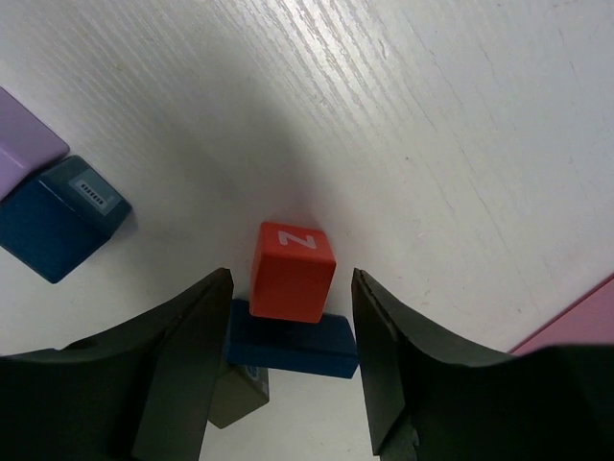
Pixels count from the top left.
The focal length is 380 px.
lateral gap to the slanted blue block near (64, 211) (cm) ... left: 7.4
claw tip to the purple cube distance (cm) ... 10.0
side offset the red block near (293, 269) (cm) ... right: 0.1
